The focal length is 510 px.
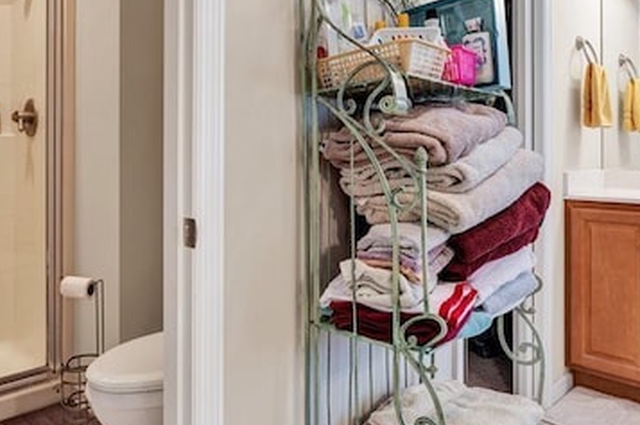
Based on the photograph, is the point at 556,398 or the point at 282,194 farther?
the point at 556,398

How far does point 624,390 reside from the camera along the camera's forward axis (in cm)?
257

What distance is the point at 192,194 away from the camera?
0.97m

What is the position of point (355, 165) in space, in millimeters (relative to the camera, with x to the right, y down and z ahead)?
(75, -110, 1168)

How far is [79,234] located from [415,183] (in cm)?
171

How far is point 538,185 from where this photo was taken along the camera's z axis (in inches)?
53.4

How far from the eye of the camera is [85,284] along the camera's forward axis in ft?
6.16

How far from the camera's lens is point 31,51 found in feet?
7.55

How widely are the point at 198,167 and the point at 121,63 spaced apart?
1208 mm

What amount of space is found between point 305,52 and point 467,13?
1.34 ft

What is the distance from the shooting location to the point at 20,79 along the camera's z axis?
2365mm

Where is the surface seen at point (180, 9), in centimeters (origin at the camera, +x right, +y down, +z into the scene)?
(-28, -40, 95)

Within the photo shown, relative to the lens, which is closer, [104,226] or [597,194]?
[104,226]

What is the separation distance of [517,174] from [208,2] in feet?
2.54

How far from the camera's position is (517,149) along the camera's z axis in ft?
4.21

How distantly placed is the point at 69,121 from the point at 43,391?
121 centimetres

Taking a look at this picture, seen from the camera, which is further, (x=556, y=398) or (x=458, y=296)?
(x=556, y=398)

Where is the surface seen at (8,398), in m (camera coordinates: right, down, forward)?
(-1.34, 0.79, 2.14)

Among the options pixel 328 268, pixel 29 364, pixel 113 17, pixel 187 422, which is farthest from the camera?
pixel 29 364

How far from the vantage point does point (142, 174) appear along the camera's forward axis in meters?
2.01

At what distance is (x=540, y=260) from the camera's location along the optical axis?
7.77 feet

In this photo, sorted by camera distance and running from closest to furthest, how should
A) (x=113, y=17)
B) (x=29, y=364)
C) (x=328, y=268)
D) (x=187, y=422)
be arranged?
(x=187, y=422)
(x=328, y=268)
(x=113, y=17)
(x=29, y=364)

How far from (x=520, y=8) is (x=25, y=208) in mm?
2486
